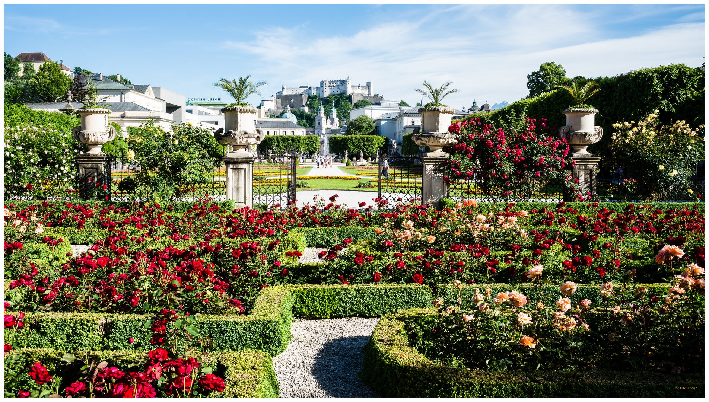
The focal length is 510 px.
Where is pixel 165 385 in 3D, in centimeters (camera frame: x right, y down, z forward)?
(-99, 97, 264)

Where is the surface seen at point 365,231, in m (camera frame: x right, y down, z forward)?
(0.17, 0.46, 7.61)

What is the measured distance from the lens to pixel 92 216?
26.6 feet

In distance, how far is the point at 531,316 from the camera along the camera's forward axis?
11.5 feet

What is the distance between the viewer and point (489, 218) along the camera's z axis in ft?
20.9

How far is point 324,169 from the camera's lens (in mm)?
32406

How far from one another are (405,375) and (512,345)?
722 mm

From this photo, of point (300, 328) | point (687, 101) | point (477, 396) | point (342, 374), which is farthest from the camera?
point (687, 101)

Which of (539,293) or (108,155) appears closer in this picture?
(539,293)

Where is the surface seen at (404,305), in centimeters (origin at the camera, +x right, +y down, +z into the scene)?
(45, 95, 461)

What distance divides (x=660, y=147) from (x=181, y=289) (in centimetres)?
1008

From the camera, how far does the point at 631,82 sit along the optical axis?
17.2 meters

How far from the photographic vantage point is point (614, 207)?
912 cm

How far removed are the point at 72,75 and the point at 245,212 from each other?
8291cm

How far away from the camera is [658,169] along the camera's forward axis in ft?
33.8

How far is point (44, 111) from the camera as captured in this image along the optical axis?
20.5m

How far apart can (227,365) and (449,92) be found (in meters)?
7.80

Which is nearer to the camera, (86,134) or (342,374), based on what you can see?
(342,374)

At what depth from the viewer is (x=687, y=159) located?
10398 mm

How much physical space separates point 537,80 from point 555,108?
17678 mm

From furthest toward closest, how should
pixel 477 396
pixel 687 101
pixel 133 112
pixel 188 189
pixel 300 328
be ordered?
pixel 133 112 → pixel 687 101 → pixel 188 189 → pixel 300 328 → pixel 477 396

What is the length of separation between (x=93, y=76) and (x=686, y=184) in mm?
72690

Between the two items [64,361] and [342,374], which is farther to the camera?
[342,374]
